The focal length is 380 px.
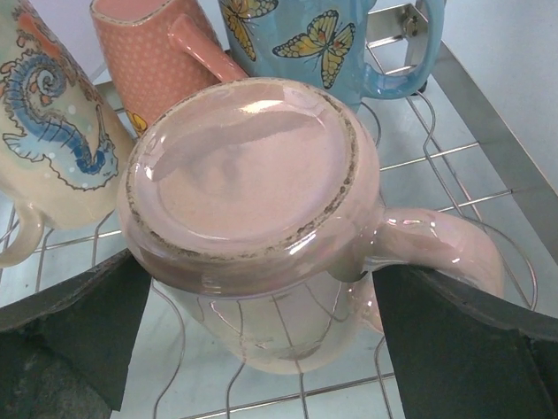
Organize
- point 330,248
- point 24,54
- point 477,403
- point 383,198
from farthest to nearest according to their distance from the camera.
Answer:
point 383,198
point 24,54
point 330,248
point 477,403

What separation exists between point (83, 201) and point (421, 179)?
0.243 meters

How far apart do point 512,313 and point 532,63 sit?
13.81 inches

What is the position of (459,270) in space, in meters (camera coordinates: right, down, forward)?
(0.052, 0.018, 0.112)

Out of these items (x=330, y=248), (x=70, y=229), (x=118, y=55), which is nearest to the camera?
(x=330, y=248)

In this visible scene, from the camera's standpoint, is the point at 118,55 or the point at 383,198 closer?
the point at 118,55

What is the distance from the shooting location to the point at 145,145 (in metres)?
0.121

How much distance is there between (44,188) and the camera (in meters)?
0.221

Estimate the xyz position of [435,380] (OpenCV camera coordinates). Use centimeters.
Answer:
(3.9, 4.3, 9.7)

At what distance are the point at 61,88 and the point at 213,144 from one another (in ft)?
0.443

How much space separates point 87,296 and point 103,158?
0.166 metres

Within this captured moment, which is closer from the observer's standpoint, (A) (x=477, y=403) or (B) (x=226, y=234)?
(A) (x=477, y=403)

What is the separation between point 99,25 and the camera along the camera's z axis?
20.3 centimetres

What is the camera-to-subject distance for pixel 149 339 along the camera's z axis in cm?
24.9

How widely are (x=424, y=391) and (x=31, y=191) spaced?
0.229 meters

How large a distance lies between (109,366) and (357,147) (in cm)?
9.4

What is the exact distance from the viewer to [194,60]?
214 millimetres

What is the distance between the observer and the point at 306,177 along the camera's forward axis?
0.347 ft

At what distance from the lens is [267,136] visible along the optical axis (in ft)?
0.380

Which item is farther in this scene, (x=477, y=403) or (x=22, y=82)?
(x=22, y=82)

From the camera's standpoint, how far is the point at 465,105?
0.256 meters

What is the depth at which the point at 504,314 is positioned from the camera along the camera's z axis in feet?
0.272

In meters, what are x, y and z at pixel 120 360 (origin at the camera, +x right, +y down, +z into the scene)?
(-0.049, 0.047, 0.116)
